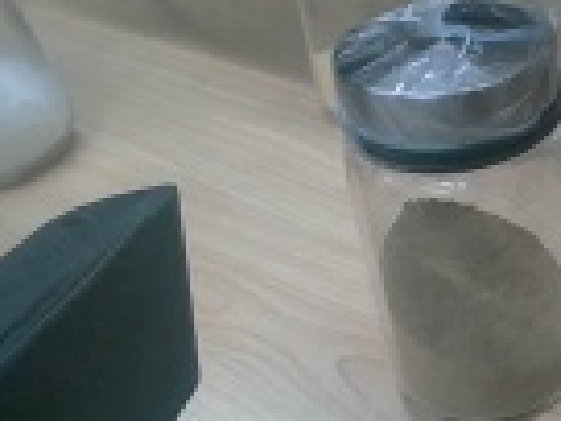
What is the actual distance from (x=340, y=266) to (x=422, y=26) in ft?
0.454

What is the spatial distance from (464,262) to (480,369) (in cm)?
4.0

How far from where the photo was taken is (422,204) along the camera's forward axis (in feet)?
0.751

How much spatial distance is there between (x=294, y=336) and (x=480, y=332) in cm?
9.5

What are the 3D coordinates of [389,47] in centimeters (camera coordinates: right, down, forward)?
(2.8, -4.2, 23.3)

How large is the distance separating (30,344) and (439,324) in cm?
19.2

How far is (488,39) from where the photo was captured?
8.82 inches

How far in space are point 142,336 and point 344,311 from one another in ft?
0.821

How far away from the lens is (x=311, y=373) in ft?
1.024

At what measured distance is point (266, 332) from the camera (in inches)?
13.23

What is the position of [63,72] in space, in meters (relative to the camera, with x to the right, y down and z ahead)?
(-0.124, -0.083, 0.582)

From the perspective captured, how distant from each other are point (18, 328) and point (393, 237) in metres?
0.177

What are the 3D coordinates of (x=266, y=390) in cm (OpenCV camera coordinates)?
(-0.3, 5.9, 31.1)

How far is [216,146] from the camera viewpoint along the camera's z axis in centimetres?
46.0

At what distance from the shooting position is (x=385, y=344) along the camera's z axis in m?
0.313

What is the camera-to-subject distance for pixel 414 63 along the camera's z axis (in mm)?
224

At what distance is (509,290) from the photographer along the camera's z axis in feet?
0.791

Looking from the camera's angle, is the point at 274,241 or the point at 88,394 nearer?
the point at 88,394

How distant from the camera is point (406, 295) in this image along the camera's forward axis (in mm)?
252
